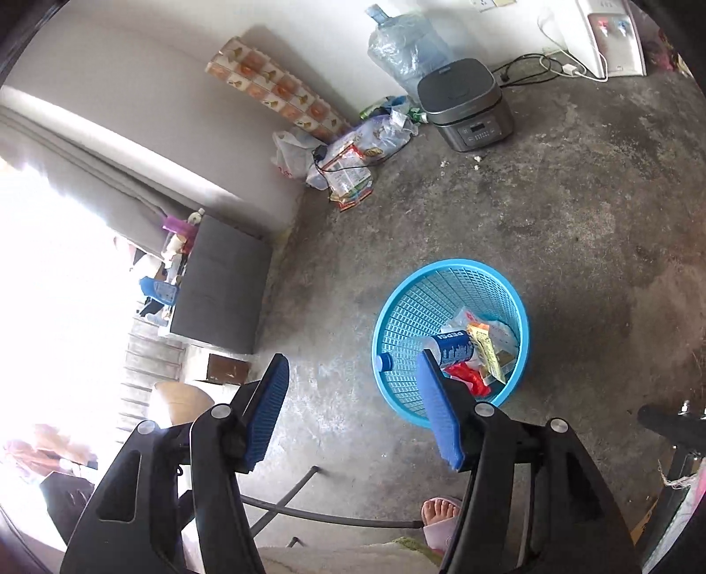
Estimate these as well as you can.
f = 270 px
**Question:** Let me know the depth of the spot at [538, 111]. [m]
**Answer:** About 0.540m

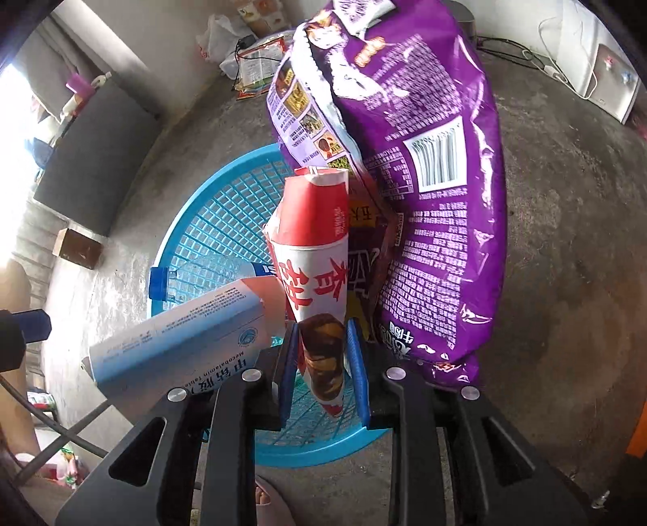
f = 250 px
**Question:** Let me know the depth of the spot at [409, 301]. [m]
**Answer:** About 0.108m

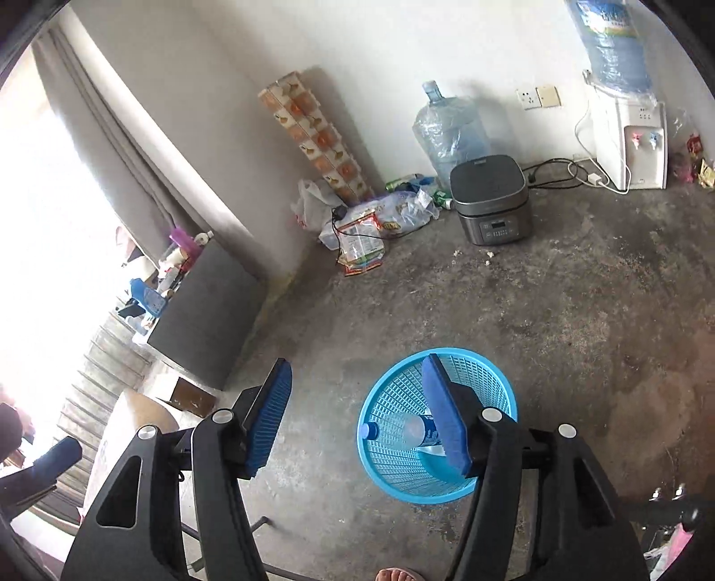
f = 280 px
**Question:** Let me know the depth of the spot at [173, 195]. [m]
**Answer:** About 1.132m

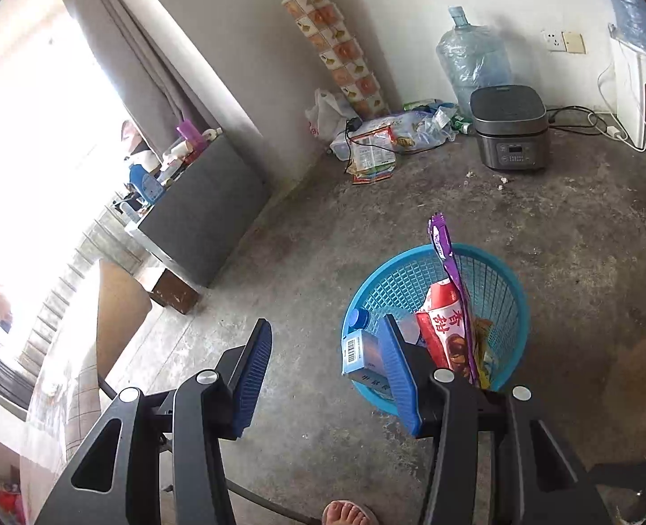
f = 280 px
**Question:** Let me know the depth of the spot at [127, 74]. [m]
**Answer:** About 0.857m

